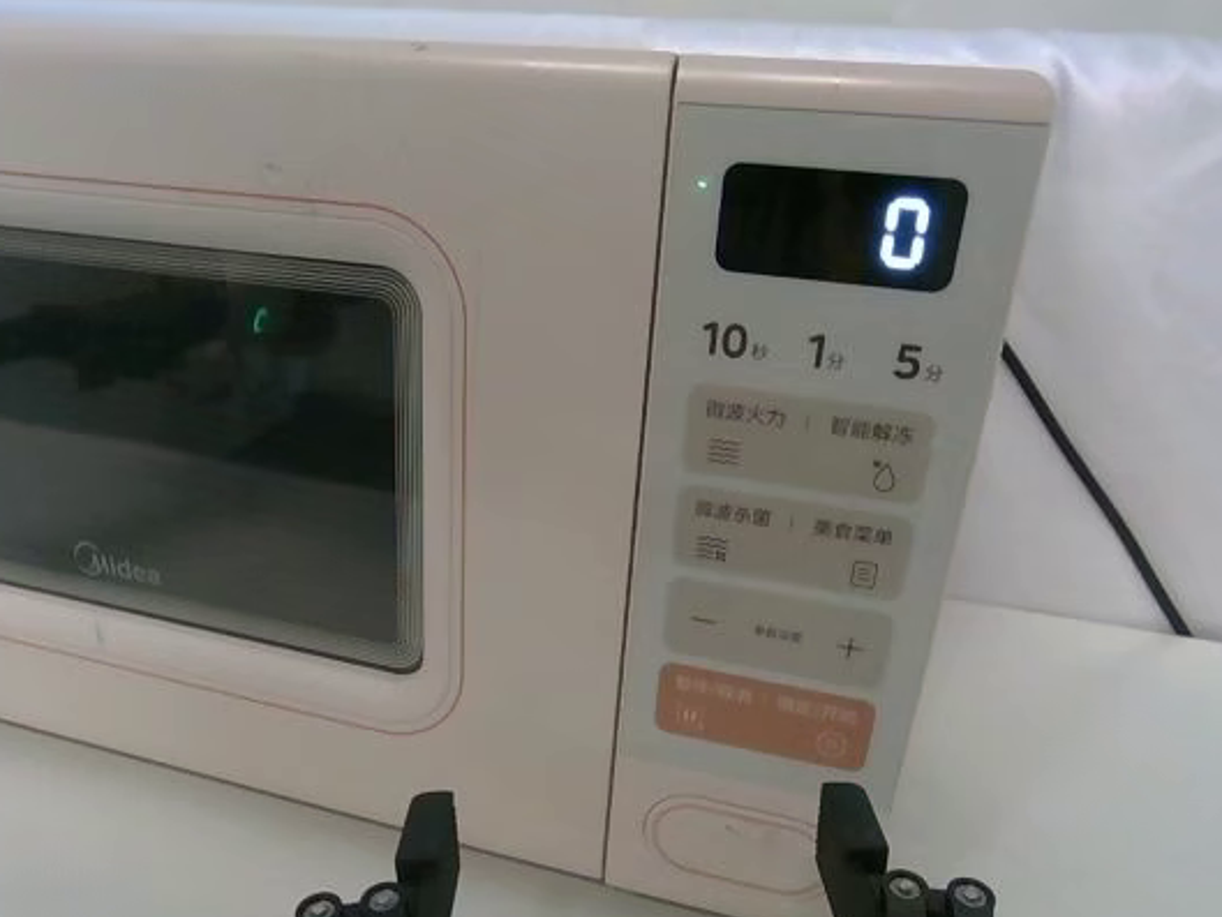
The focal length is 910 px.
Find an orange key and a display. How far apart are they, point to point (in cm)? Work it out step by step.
Orange key: pixel (765, 719), depth ≈ 24.8 cm
Display: pixel (842, 227), depth ≈ 19.9 cm
Difference across the image ≈ 11.9 cm
Depth difference = 24.8 - 19.9 = 4.9 cm
Distance = √(difference across the image² + depth difference²) = √(11.9² + 4.9²) = 12.9 cm
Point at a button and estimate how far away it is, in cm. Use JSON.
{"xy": [740, 837], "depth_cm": 26.6}
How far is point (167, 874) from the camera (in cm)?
29.6
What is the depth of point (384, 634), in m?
0.282
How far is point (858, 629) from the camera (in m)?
0.232
